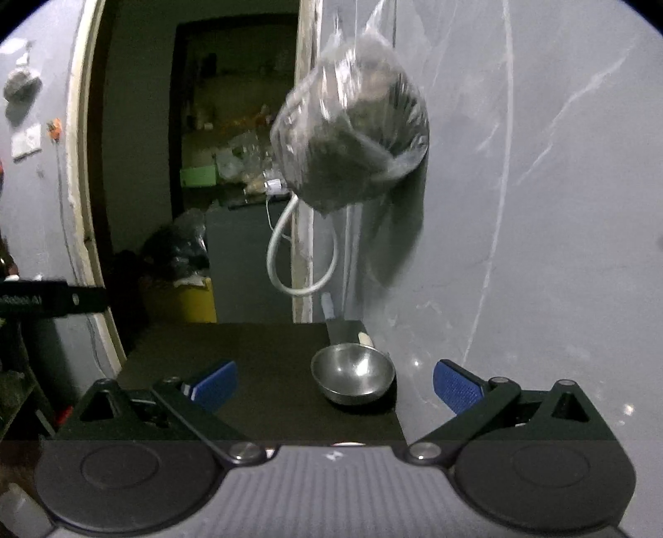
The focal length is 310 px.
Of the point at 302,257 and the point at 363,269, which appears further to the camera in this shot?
the point at 302,257

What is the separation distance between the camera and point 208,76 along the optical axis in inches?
62.66

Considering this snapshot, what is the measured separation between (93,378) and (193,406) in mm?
1332

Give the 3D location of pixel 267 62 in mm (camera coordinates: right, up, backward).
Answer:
(-452, 1503, -1605)

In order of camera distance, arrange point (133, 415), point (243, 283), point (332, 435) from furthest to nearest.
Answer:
point (243, 283)
point (332, 435)
point (133, 415)

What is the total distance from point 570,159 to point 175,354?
631mm

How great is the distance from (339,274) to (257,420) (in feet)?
1.743

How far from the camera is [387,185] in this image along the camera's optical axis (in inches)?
14.58

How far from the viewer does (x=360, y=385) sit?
46.7 cm

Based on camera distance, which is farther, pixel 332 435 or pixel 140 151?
pixel 140 151

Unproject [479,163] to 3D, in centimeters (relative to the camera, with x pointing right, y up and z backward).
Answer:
(12.1, 10.5, -22.4)

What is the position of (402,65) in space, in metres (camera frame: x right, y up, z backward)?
(0.096, 0.323, -0.352)

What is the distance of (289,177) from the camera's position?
445mm

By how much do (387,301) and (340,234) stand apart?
1.177ft

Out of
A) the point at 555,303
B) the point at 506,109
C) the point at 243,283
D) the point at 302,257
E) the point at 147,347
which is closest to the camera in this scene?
the point at 555,303

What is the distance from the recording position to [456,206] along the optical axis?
271mm

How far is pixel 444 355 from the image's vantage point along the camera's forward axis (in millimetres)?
300

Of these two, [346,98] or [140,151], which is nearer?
[346,98]

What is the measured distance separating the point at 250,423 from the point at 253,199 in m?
1.039

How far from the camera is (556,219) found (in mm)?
148

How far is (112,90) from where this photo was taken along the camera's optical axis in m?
1.300

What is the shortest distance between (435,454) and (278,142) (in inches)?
18.38

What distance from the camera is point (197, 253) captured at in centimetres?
169.1
